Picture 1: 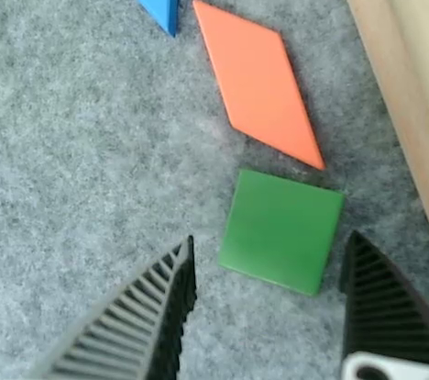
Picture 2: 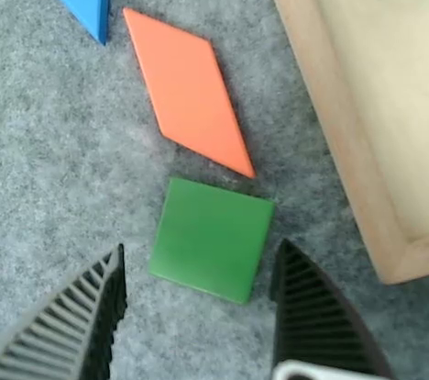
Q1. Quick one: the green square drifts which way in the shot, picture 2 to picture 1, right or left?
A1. right

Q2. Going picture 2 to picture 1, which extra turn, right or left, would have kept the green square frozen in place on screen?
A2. right

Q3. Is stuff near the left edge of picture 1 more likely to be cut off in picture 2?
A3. yes

